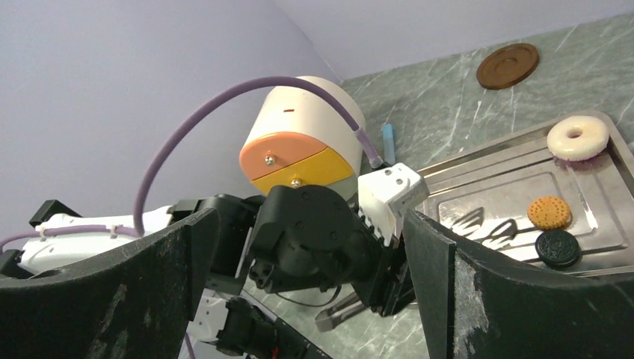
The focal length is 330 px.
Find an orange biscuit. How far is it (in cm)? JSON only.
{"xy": [549, 209], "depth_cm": 43.3}
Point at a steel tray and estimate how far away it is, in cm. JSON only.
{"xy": [487, 182], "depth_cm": 52.8}
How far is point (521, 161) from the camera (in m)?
0.51
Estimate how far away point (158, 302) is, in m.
0.10
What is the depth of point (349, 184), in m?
0.65
